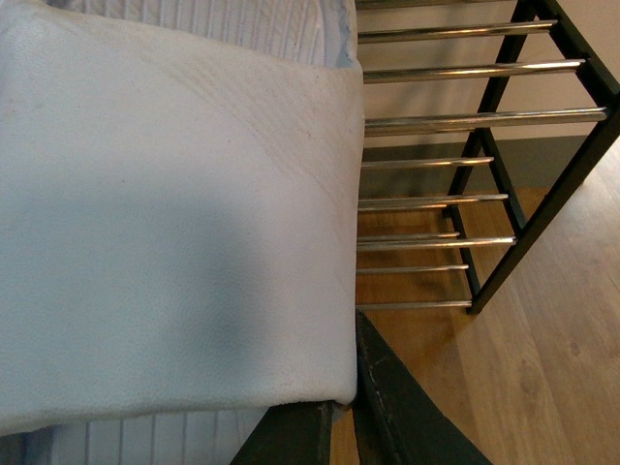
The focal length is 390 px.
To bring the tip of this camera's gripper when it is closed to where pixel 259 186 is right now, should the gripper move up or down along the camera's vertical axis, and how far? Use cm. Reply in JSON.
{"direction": "up", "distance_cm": 3.2}

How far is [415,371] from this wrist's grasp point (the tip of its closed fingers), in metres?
0.465

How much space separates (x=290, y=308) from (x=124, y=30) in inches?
2.49

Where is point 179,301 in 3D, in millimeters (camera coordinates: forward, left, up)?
(65, 22, -11)

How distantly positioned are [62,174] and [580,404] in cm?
60.9

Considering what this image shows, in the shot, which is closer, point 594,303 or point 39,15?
point 39,15

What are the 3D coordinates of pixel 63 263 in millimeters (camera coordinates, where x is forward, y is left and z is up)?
(64, 42, -4)

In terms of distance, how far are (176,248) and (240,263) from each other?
1.1 centimetres

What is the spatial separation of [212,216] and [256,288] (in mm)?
15

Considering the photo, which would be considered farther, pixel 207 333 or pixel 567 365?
pixel 567 365

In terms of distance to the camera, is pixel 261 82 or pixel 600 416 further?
pixel 600 416

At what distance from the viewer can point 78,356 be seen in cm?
6.1

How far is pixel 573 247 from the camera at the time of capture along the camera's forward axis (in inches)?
23.60

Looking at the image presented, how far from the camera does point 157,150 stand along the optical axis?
0.071 metres

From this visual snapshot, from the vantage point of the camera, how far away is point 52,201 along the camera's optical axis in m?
0.066

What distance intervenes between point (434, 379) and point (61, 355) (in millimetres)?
523

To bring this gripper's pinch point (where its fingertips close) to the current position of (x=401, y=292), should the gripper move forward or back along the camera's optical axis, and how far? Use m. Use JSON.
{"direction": "forward", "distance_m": 0.486}

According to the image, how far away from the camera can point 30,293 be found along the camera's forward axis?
0.063 meters

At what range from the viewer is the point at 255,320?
0.221 ft

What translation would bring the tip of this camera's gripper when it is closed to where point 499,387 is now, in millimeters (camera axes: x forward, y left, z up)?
(400, -240, -174)

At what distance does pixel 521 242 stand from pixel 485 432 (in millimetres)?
244

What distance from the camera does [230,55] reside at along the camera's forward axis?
0.078 meters

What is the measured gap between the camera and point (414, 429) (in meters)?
0.062

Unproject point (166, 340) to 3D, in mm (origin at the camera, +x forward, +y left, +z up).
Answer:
(63, 24, -17)

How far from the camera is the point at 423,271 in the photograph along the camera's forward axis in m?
0.585
